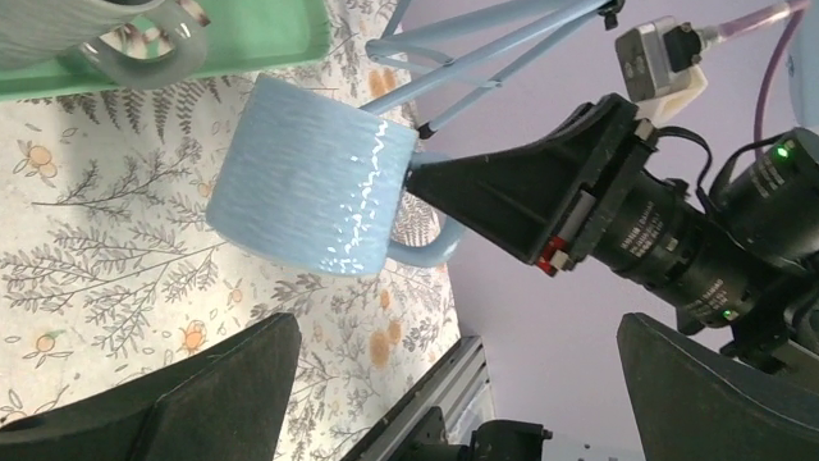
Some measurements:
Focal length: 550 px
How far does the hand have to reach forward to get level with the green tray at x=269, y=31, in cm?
35.3 centimetres

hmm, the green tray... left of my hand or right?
left

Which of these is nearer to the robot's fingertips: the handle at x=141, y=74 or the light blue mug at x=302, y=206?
the light blue mug

